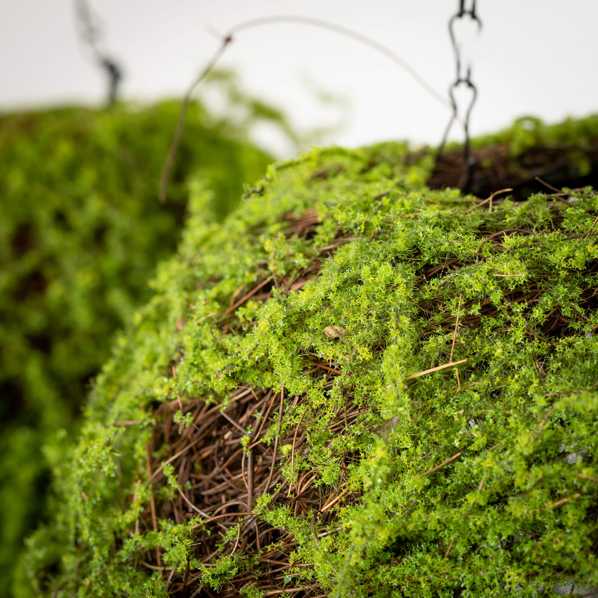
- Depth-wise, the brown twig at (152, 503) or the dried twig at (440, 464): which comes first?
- the dried twig
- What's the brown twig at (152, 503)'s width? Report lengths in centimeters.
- approx. 0.3 cm
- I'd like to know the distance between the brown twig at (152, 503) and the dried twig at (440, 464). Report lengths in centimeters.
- approx. 16.8 cm
